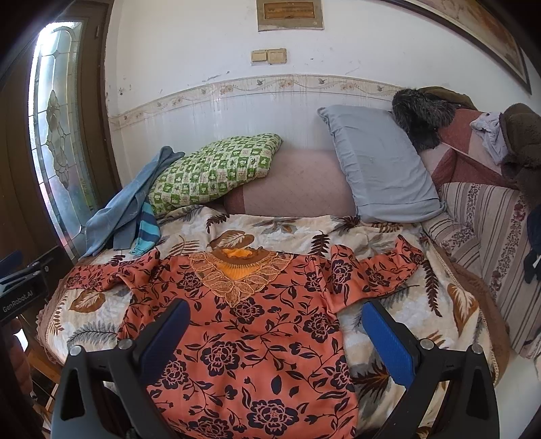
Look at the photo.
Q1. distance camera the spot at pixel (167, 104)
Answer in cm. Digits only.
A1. 88.0

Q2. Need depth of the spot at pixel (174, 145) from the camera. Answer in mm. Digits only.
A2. 1020

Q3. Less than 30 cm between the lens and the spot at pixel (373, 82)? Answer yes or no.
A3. no

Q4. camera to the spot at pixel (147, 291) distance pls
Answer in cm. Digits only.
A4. 42.6

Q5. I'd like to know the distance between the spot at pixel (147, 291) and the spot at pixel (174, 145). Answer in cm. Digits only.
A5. 92.9

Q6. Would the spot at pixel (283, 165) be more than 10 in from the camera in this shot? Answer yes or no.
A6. yes

